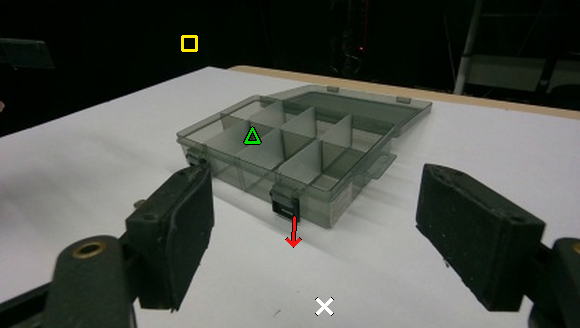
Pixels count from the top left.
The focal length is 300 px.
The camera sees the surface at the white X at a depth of 18.8 centimetres.
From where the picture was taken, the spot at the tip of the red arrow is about 23.3 centimetres away.
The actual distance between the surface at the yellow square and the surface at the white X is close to 114.4 centimetres.
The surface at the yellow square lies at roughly 111.2 centimetres from the camera.
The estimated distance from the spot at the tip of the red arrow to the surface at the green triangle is 15.5 centimetres.
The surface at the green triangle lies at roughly 34.6 centimetres from the camera.
